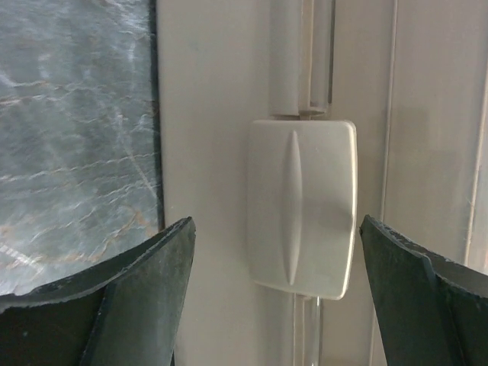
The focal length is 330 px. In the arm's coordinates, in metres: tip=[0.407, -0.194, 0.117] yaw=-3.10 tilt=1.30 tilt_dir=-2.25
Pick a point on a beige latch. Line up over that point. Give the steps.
Beige latch: at (301, 210)
Going straight down, the gripper lands at: (107, 211)
Error right in the image ≈ 0.014 m
Error up in the image ≈ 0.004 m
Image right, in the arm's axes = (cos(yaw), sin(yaw)) = (cos(-3.10), sin(-3.10)) = (-0.999, -0.042)
Image up, in the arm's axes = (-sin(yaw), cos(yaw)) = (0.042, -0.999)
Move = error right × image right + error up × image up = 0.014 × (-0.999, -0.042) + 0.004 × (0.042, -0.999) = (-0.014, -0.005) m
Goal = tip + move = (0.407, -0.194) + (-0.014, -0.005) = (0.393, -0.199) m
Distance to move = √((-0.014)² + (-0.005)²) = 0.015 m
Lined up before moving (within 0.02 m)? 0.015 < 0.02, so yes
